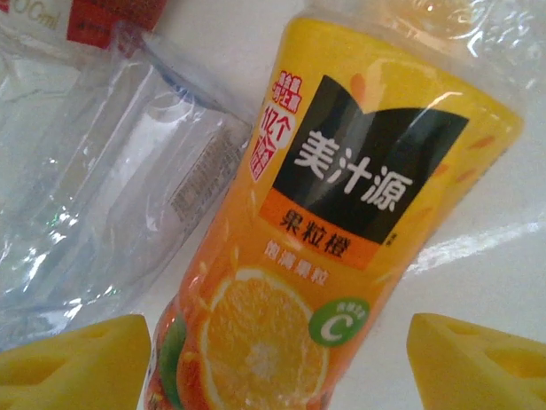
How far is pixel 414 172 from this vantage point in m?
0.072

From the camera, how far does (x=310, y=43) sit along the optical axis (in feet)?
0.242

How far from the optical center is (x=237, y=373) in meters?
0.089

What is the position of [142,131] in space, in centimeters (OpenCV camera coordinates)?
(-4.8, -2.7, 12.8)

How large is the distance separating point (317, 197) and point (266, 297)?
27mm

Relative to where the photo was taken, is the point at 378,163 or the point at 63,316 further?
the point at 63,316

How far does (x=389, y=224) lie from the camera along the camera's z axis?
76 millimetres

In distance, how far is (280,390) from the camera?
9.1 centimetres

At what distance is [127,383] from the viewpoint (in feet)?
0.270

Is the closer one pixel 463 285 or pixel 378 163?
pixel 378 163

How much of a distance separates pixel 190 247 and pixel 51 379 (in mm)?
87

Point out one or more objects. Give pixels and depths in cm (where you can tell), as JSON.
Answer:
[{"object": "crushed clear bottle", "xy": [121, 185]}, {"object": "orange juice bottle", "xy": [343, 229], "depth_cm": 7.6}]

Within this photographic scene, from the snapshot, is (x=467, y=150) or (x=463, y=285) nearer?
(x=467, y=150)

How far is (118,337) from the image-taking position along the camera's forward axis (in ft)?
0.257

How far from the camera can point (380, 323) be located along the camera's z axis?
147 millimetres

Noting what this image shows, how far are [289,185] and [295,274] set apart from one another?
0.066 ft

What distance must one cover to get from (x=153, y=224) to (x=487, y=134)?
0.114 metres

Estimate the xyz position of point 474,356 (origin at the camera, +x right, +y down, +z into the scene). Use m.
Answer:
(0.039, 0.029, 0.067)
